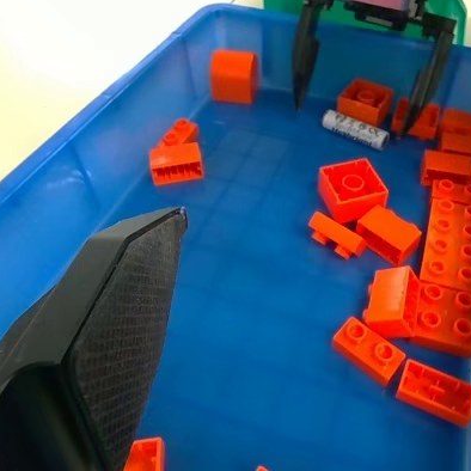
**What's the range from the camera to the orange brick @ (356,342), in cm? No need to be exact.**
About 21 centimetres from the camera.

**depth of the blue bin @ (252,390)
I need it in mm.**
207 millimetres from the camera.

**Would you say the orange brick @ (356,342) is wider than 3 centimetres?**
No

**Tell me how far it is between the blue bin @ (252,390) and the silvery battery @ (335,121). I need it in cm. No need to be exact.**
About 19 centimetres.

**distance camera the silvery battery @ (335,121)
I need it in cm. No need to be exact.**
Its depth is about 33 centimetres.

